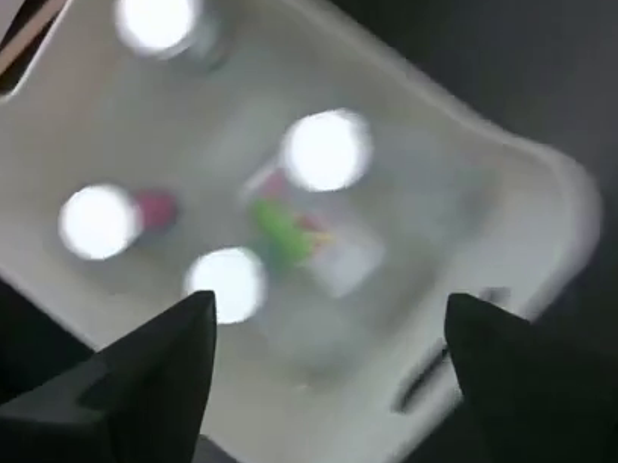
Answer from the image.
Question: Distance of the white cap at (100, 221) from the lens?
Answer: 18.6 cm

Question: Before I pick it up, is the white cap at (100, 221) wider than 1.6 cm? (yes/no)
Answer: yes

